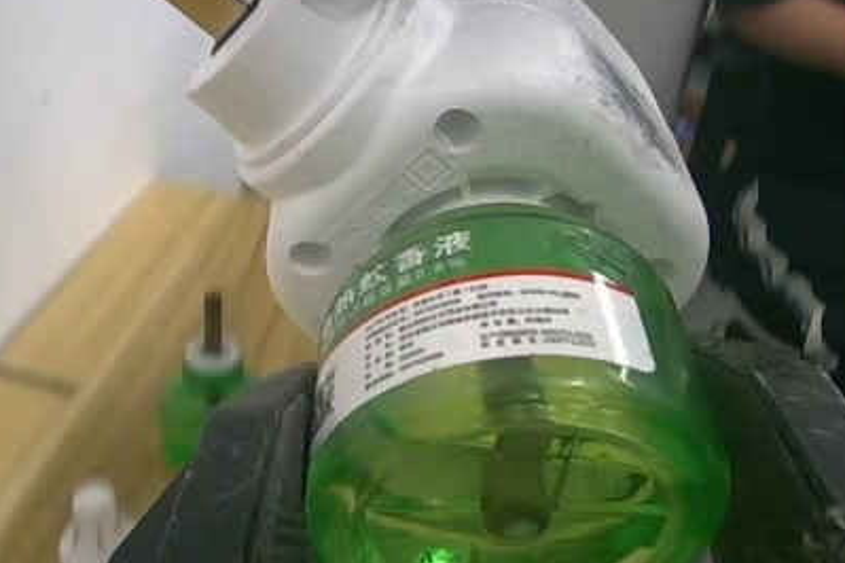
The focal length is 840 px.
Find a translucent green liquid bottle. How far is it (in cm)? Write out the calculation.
Pixel: (517, 464)
Edges: (316, 414), (706, 414)
Apparent size = 706 - 316 = 390 px
Actual size ≈ 3.7 cm
Distance = focal length * actual size / apparent size = 840 * 3.7 / 390 = 8.0 cm
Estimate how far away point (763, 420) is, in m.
0.074
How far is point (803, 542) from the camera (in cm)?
6.6
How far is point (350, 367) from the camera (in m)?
0.082
